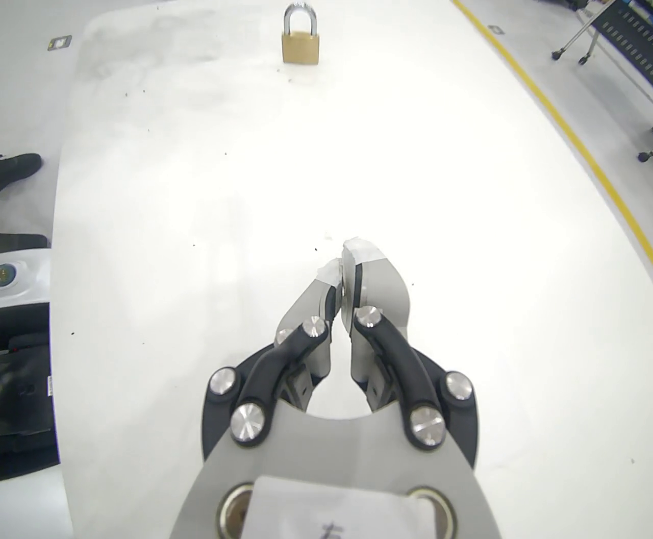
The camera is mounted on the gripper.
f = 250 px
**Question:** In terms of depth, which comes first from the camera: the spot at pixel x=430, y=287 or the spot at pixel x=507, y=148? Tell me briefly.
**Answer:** The spot at pixel x=430, y=287, by the look of it.

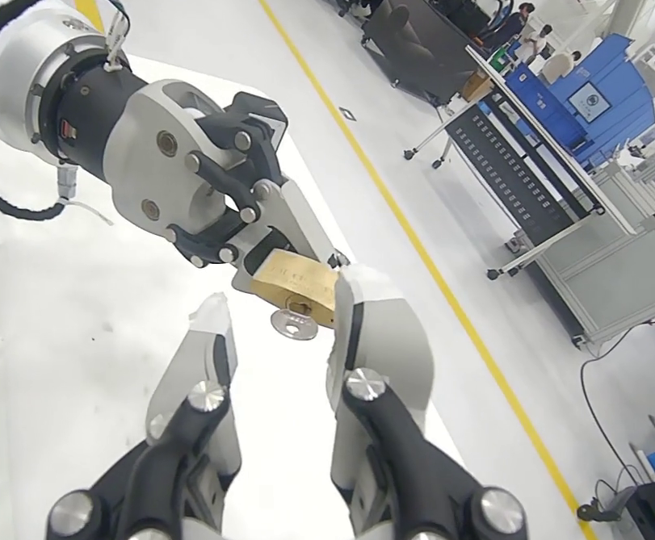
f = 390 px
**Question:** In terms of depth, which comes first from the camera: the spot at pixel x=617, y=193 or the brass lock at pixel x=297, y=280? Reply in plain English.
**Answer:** The brass lock at pixel x=297, y=280, by the look of it.

